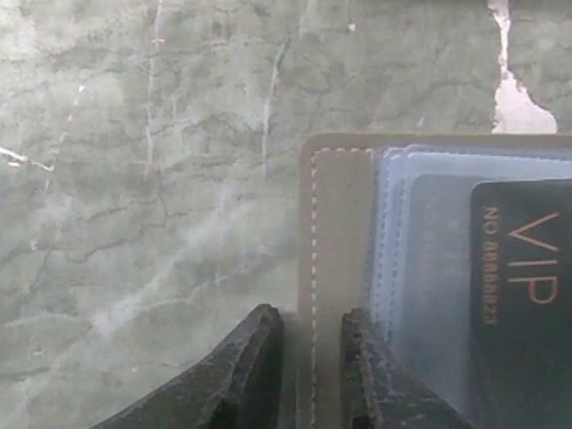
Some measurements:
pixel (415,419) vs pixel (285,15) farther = Pixel (285,15)
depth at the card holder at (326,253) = 15.1 centimeters
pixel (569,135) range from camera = 15.5 centimeters
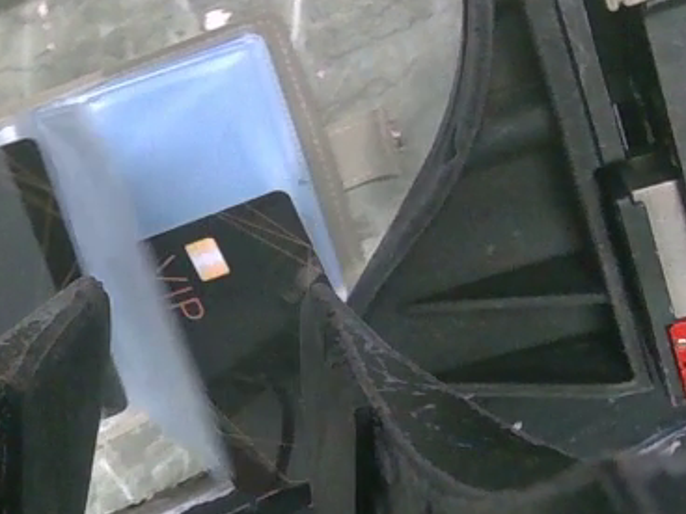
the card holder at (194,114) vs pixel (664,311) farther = The card holder at (194,114)
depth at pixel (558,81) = 15.5 centimeters
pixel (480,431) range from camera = 8.4 centimeters
